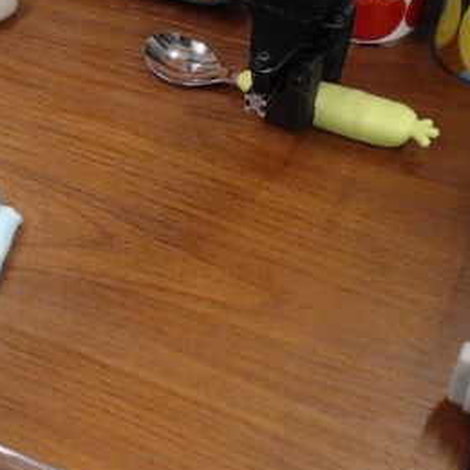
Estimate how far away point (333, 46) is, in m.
0.511
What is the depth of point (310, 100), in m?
0.493
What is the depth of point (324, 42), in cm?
51.2
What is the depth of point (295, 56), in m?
0.475
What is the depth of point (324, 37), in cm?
51.0
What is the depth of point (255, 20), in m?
0.470
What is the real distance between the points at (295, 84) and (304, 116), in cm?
2.3
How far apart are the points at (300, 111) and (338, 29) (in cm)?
4.2
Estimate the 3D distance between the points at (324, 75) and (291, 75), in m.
0.053
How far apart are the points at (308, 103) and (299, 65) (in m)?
0.025
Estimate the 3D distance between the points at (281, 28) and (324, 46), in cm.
5.4
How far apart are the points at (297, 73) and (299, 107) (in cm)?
2.0
